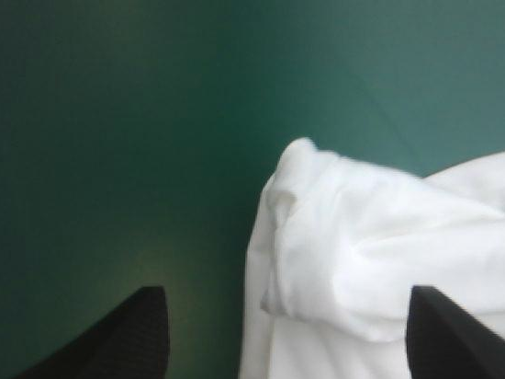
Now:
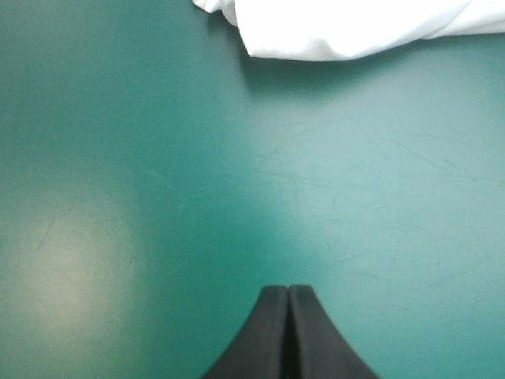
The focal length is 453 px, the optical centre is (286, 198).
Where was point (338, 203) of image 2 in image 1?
out of view
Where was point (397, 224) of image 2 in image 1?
out of view
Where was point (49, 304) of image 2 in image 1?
out of view
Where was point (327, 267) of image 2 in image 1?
out of view
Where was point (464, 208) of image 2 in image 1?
out of view
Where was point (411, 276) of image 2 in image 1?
out of view
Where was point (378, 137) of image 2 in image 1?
out of view
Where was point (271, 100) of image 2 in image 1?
out of view
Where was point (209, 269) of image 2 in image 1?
out of view
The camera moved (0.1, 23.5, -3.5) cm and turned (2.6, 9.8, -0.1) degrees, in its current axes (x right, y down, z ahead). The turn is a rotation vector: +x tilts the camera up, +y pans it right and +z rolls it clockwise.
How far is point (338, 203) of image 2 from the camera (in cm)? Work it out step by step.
In image 1: out of view, so can't triangulate
Estimated depth ≈ 26.6 cm
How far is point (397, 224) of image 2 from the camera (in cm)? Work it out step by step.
In image 1: out of view, so can't triangulate
Estimated depth ≈ 26.7 cm
